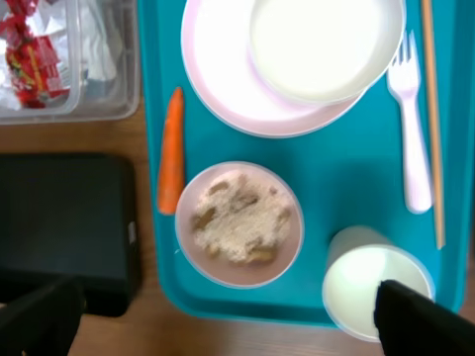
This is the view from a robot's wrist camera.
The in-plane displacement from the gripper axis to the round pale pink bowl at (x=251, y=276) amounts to 0.022 meters right and 0.148 meters down.
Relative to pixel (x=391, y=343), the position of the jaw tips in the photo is higher.
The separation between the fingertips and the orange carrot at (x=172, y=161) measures 0.244 meters.
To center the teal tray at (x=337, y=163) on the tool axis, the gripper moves 0.105 meters right and 0.052 meters down.
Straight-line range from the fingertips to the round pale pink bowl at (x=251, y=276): 0.224 meters.
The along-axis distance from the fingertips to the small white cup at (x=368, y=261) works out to 0.119 meters.
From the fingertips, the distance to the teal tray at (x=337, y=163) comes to 0.245 meters.
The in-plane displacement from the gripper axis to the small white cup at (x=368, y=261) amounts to 0.105 meters right and 0.090 meters down.
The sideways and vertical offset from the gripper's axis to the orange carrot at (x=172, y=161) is 0.057 meters left and 0.056 meters down.
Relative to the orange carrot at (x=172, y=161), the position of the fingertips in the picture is lower.
